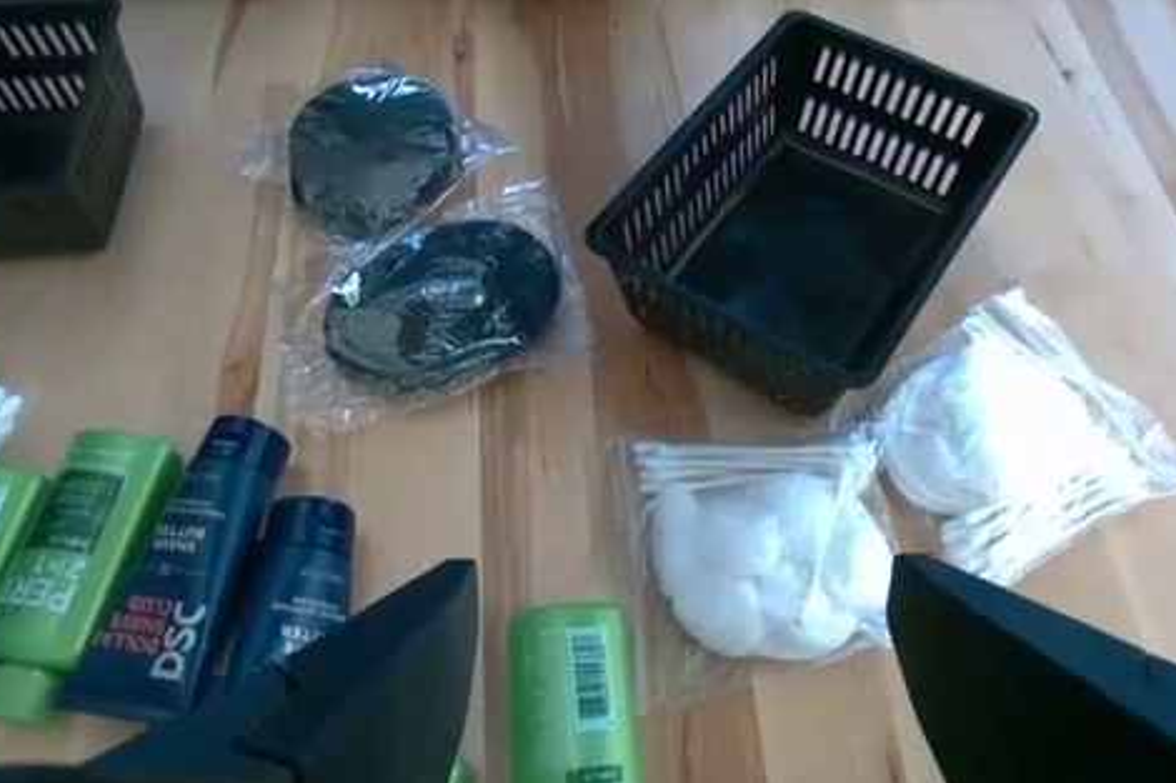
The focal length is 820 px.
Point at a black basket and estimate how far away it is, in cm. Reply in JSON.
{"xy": [781, 233], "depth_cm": 35.1}
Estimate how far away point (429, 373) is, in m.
0.310
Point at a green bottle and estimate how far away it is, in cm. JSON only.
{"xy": [574, 719], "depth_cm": 23.6}
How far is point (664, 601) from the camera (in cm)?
27.7
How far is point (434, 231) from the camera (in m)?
0.346
